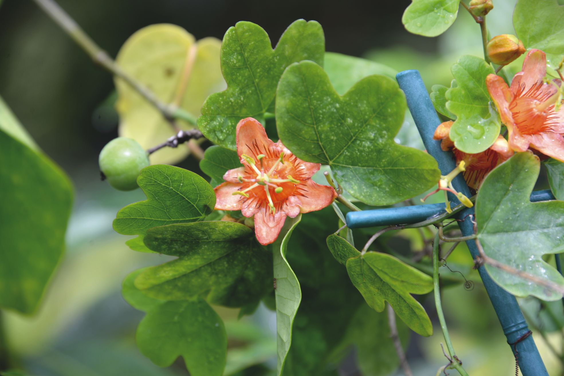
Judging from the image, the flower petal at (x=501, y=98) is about 2.6 centimeters long.
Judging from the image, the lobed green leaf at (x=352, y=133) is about 7.5 centimeters long.
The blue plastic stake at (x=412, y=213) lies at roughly 23.5 centimeters from the camera.
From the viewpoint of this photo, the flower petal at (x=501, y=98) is 23.8 centimeters away.
